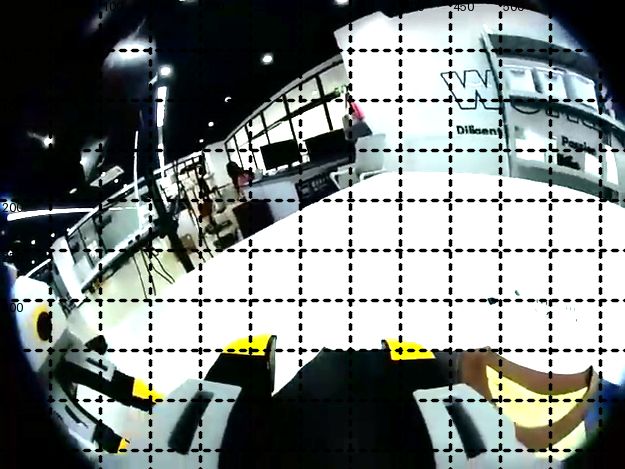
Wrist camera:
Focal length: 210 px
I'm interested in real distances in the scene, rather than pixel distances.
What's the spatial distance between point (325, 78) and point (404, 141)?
3.1 metres
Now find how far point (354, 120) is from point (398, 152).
0.6 metres
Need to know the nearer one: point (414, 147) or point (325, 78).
Point (414, 147)
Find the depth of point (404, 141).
0.8 metres
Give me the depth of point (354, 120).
2.0 metres
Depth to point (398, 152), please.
2.1 metres
